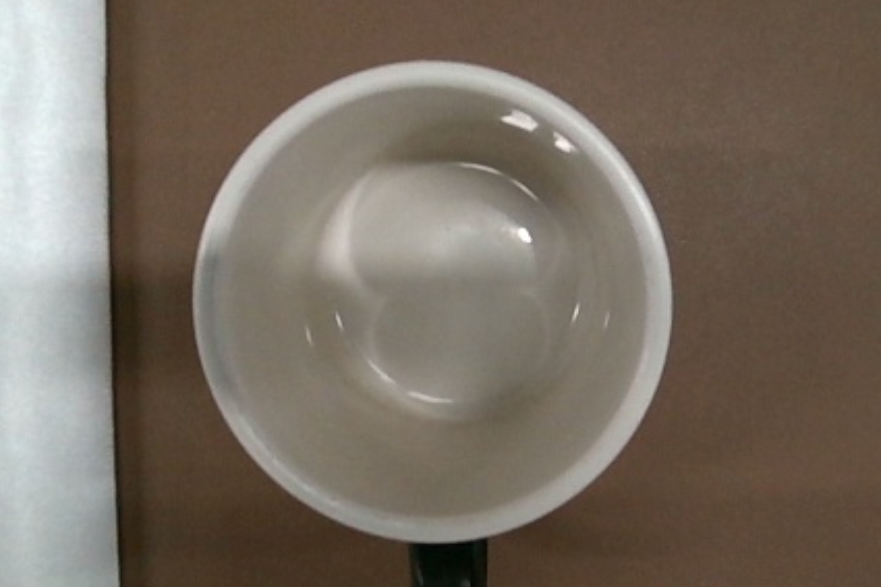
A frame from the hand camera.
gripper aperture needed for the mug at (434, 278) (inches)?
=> To grasp the mug at (434, 278), the gripper must open about 3.7 inches.
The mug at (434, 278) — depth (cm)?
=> Seen from the camera, the mug at (434, 278) lies at a depth of 23.8 centimeters.
